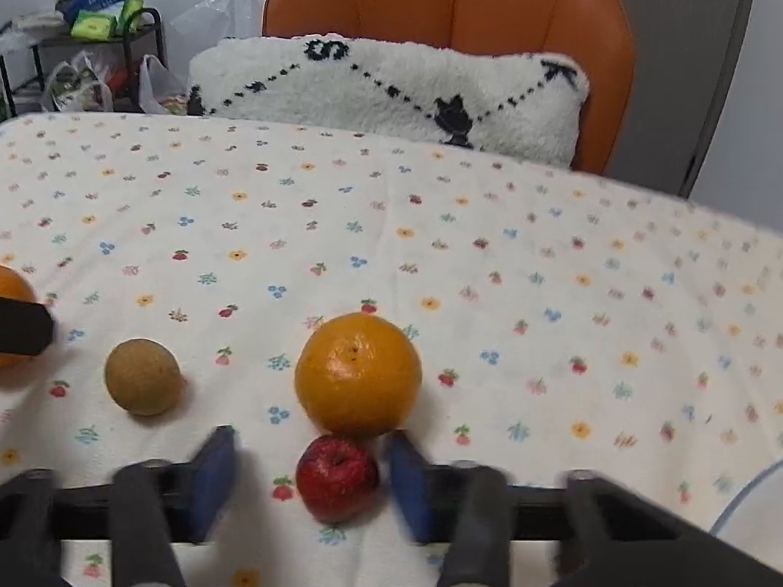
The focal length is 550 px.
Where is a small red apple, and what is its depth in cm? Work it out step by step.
Position in the image: (339, 479)
Edges: (299, 463), (373, 500)
Size in the image = √((373 - 299)² + (500 - 463)²) = 83 px
Physical size ≈ 2.4 cm
Distance from the camera = focal length × physical size / size in the image = 550 × 2.4 / 83 = 15.9 cm
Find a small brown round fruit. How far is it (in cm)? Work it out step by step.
Position in the image: (144, 380)
Edges: (130, 340), (155, 414)
Size in the image = √((155 - 130)² + (414 - 340)²) = 78 px
Physical size ≈ 2.6 cm
Distance from the camera = focal length × physical size / size in the image = 550 × 2.6 / 78 = 18.3 cm
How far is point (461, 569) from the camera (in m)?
0.06
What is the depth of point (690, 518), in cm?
14.5
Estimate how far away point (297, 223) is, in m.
0.26
